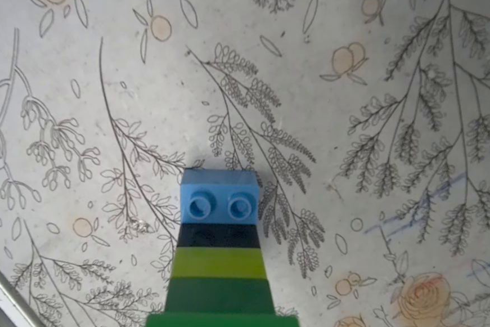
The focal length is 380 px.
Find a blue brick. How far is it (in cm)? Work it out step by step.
Pixel: (218, 194)
Endpoints: (180, 195), (258, 197)
Size in the image = sqrt((258 - 180)**2 + (197 - 195)**2) = 78 px
Real size ~ 3.1 cm
Distance = focal length * real size / size in the image = 380 * 3.1 / 78 = 15.1 cm
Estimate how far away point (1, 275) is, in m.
0.187
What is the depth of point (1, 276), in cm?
18.7
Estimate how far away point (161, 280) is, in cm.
18.9
